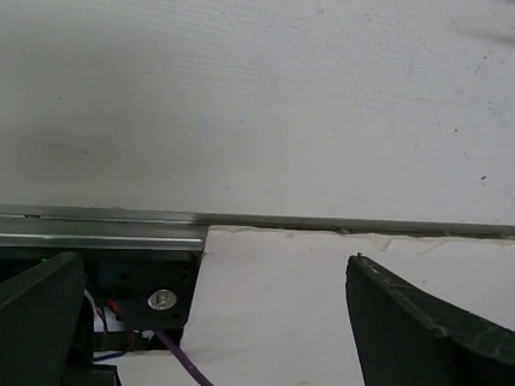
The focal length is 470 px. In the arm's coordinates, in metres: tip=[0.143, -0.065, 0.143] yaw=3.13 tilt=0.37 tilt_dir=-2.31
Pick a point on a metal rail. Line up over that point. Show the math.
Metal rail: pixel (35, 221)
Where the gripper would land: (159, 104)
Gap right in the picture ≈ -0.081 m
Gap up in the picture ≈ -0.070 m
Picture right, in the arm's axes = (cos(yaw), sin(yaw)) = (cos(3.13), sin(3.13)) = (-1.000, 0.012)
Picture up, in the arm's axes = (-sin(yaw), cos(yaw)) = (-0.012, -1.000)
Move = gap right × picture right + gap up × picture up = -0.081 × (-1.000, 0.012) + (-0.070) × (-0.012, -1.000) = (0.082, 0.069) m
Goal = tip + move = (0.143, -0.065) + (0.082, 0.069) = (0.225, 0.004) m
Length of the move = √(0.082² + 0.069²) = 0.107 m
Already lined up (within 0.02 m)? 0.107 ≥ 0.02, so no
